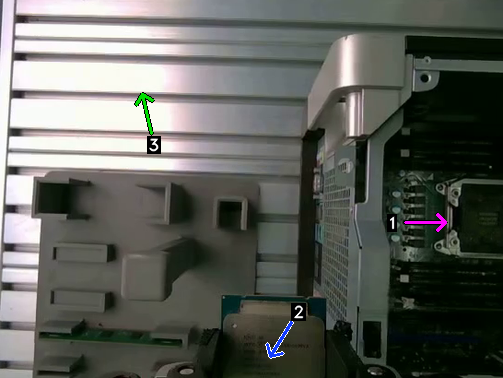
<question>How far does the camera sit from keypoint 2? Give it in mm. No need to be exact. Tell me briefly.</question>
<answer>Keypoint 2 lies at roughly 149 mm from the camera.</answer>
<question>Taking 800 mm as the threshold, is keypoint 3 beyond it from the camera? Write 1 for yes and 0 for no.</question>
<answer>0</answer>
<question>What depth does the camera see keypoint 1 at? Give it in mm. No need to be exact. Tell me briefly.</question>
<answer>The distance from the camera to keypoint 1 is 344 mm.</answer>
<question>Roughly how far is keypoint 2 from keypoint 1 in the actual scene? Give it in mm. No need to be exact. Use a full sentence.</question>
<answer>The segment joining keypoint 2 and keypoint 1 has a length of 265 mm.</answer>
